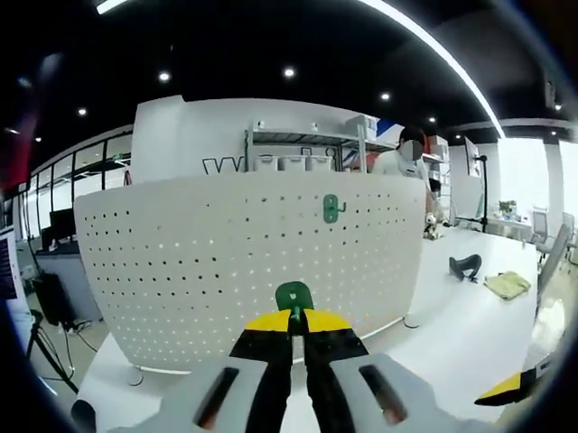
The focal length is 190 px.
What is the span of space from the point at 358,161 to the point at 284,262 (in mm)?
2734

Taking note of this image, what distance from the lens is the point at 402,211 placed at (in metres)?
0.347

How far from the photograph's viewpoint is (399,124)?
135.17 inches

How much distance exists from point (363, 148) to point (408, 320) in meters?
2.407

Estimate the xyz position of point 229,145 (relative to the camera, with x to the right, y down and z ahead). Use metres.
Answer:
(-0.882, -1.048, 2.406)

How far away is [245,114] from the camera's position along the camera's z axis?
7.897 feet

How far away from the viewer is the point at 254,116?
245.8 centimetres

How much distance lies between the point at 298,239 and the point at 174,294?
0.211 meters

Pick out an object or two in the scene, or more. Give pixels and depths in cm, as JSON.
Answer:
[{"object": "small green hook", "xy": [293, 296], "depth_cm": 12.2}, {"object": "white pegboard", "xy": [181, 262], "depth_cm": 23.4}]

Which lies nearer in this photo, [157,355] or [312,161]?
[157,355]

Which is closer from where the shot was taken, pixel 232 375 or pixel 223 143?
pixel 232 375

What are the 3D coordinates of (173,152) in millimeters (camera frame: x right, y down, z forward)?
(-1520, -869, 1975)

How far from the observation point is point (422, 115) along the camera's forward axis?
3.029m

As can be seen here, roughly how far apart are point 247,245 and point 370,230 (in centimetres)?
21.4

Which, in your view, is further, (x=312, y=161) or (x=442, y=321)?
(x=312, y=161)

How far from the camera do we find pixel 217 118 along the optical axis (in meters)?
2.282

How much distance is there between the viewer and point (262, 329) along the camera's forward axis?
0.084 meters

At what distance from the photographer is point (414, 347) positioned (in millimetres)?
299
